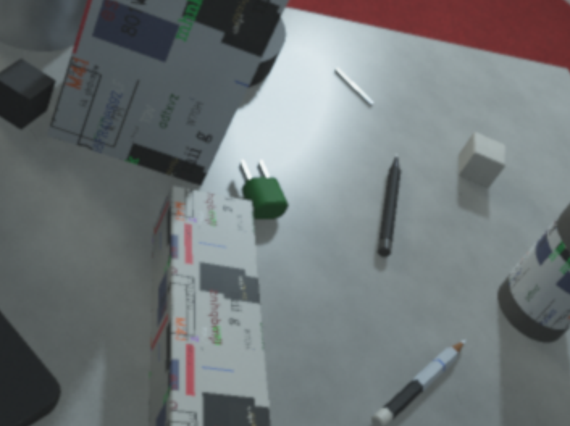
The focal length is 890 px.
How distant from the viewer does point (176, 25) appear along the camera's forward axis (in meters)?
0.459

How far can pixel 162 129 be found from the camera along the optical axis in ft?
1.670

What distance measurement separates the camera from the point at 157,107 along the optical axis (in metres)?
0.498

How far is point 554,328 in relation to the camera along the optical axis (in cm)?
54.9
